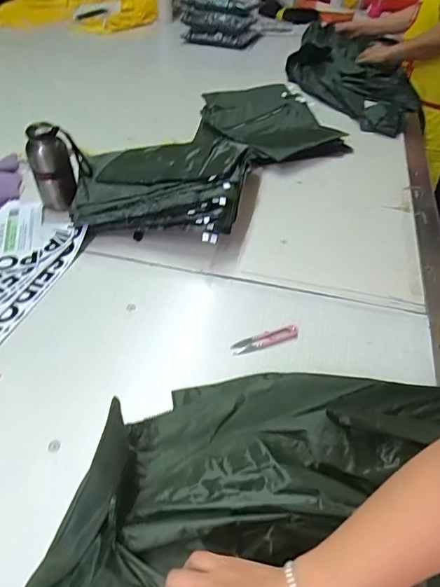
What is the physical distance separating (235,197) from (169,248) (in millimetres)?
147

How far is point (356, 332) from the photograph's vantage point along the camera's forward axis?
644mm

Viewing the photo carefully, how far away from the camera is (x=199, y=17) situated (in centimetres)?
174.0

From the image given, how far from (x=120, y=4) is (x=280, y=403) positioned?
2.425 metres

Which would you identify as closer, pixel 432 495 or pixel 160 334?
pixel 432 495

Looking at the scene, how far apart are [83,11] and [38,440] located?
7.188 feet

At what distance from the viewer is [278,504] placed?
0.427 metres

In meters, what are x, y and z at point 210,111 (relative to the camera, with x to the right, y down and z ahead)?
(-0.025, -0.483, 1.133)

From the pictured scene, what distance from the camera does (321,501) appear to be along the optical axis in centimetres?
42.2

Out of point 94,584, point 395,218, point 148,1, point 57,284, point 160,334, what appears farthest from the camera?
point 148,1

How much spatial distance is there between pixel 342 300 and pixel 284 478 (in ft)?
1.127

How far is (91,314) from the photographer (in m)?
0.675

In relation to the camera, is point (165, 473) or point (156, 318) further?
point (156, 318)

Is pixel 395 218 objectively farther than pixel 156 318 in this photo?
Yes

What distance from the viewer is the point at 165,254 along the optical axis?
765 millimetres

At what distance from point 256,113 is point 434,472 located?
1048 millimetres

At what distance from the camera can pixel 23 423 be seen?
0.545 metres

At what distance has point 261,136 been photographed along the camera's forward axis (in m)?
1.137

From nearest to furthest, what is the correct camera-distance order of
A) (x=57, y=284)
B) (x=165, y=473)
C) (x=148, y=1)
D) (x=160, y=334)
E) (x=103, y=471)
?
(x=103, y=471) < (x=165, y=473) < (x=160, y=334) < (x=57, y=284) < (x=148, y=1)

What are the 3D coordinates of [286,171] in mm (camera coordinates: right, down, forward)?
(158, -292, 1017)

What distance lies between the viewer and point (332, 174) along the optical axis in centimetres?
102.5

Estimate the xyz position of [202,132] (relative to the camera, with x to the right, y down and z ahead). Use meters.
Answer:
(-0.044, -0.418, 1.104)

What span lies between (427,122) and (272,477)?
1.481 metres
